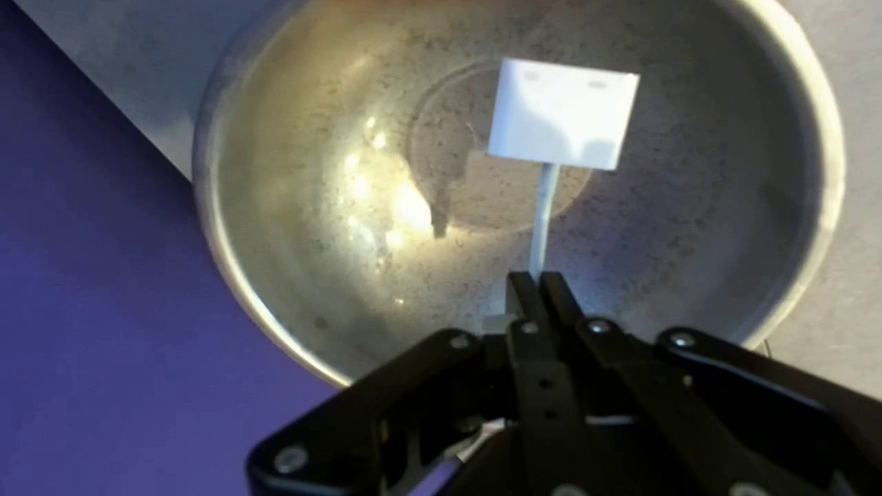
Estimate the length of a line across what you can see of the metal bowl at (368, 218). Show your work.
Actual span ≈ 19.1 cm
Edge pixels: (196, 192), (842, 192)
Span in pixels = 842 - 196 = 646 px
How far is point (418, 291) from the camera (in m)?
0.242
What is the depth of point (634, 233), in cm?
22.5
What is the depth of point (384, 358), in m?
0.226
